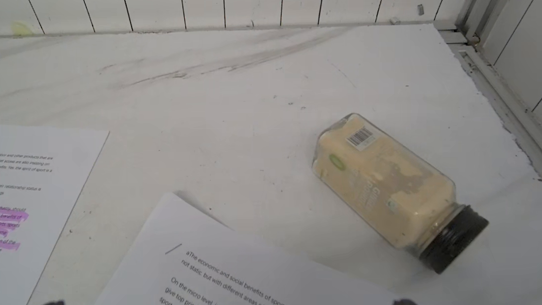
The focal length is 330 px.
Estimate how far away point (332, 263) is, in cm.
22.1
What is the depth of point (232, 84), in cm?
35.7
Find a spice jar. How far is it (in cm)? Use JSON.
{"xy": [398, 190], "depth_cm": 20.6}
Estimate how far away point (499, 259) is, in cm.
21.4
